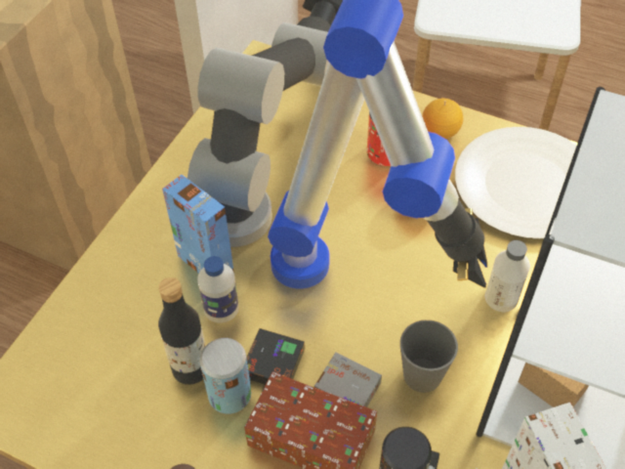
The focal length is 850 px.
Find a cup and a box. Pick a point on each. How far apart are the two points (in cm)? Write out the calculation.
Cup: at (427, 353), depth ≈ 132.4 cm
Box: at (349, 380), depth ≈ 128.7 cm
Difference across the image ≈ 12.9 cm
Depth difference = 132.4 - 128.7 = 3.7 cm
Total distance = √(difference across the image² + depth difference²) = √(12.9² + 3.7²) = 13.4 cm
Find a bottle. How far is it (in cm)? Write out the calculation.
Position in the image: (218, 290)
Edge pixels: (201, 292), (235, 285)
Apparent size = √((235 - 201)² + (292 - 285)²) = 35 px
Physical size ≈ 5.5 cm
Distance = focal length × physical size / apparent size = 850 × 5.5 / 35 = 133.6 cm
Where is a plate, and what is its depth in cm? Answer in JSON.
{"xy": [515, 178], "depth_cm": 155.9}
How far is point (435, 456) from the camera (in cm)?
122.9
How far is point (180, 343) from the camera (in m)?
1.214
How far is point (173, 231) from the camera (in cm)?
140.1
